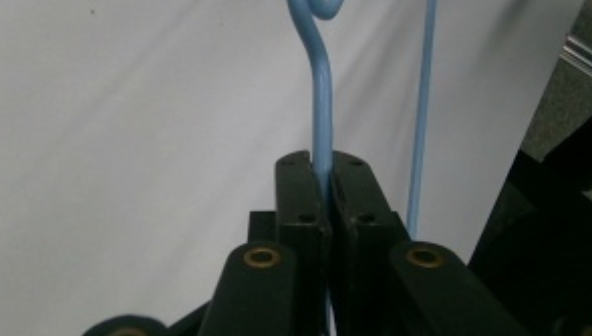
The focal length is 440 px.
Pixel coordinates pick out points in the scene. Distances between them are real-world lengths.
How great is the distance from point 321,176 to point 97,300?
5.78 inches

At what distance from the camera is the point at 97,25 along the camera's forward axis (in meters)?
0.23

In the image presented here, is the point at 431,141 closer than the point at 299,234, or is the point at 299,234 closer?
the point at 299,234

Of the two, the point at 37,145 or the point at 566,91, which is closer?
the point at 37,145

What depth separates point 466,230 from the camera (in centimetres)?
23.7

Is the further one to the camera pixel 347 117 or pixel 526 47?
pixel 526 47

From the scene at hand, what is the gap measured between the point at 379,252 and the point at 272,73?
0.19 m

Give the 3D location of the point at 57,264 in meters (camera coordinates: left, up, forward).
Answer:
(0.106, -0.043, 0.189)

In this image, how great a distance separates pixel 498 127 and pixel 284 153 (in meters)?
0.13

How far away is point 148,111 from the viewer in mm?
222

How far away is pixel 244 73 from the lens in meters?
0.24

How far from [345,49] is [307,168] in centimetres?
18.6

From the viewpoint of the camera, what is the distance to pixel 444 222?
0.24 meters

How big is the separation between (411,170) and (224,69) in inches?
4.59

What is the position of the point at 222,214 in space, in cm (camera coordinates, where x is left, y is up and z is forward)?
(3.6, -2.3, 21.2)

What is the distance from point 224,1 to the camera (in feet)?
0.83

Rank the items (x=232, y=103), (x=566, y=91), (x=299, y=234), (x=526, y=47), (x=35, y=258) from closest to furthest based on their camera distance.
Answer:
(x=299, y=234)
(x=35, y=258)
(x=232, y=103)
(x=526, y=47)
(x=566, y=91)

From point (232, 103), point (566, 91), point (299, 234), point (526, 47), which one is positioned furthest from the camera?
point (566, 91)

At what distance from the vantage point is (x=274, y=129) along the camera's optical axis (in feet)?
0.77

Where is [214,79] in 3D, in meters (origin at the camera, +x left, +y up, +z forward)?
(0.045, 0.048, 0.236)

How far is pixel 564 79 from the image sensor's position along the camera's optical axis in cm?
112.3

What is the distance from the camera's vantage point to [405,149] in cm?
24.5

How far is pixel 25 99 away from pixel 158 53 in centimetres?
7.0
